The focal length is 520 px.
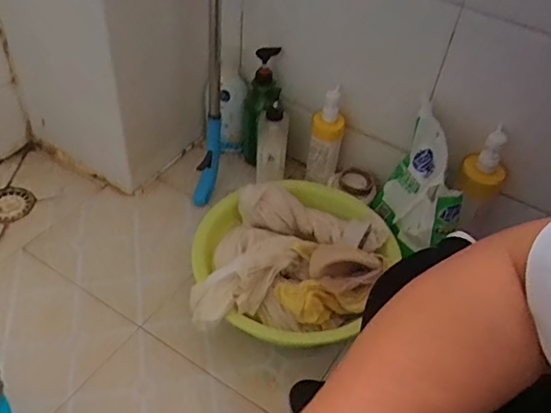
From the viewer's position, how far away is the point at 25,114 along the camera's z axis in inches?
46.81

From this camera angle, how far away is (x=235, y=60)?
45.85 inches

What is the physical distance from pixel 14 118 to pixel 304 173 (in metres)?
0.681

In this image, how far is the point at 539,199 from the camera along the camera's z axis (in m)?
1.010

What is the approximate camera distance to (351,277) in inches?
33.25

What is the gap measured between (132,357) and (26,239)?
0.347 metres

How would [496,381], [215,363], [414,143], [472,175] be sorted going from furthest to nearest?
[414,143] > [472,175] > [215,363] > [496,381]

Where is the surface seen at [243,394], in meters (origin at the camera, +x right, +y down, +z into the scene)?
(-0.050, 0.297, 0.828)

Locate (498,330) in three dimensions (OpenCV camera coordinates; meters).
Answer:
(0.121, 0.068, 0.285)

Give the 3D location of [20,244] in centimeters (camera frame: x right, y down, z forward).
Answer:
(-49.2, 7.4, 101.2)

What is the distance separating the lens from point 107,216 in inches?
42.83

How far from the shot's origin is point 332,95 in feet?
3.747

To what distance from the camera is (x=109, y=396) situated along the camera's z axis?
0.817 metres

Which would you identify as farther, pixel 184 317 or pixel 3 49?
pixel 3 49

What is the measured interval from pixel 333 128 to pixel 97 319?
0.621 meters

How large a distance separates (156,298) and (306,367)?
29.4cm

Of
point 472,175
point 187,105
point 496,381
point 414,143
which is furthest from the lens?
point 187,105

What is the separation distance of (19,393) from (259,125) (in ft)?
2.213

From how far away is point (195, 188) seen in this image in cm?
115.9

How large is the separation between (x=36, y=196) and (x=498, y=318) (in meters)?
1.068

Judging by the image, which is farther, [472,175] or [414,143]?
[414,143]

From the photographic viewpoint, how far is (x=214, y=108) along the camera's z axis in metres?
1.089

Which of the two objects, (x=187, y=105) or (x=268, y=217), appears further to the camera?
(x=187, y=105)
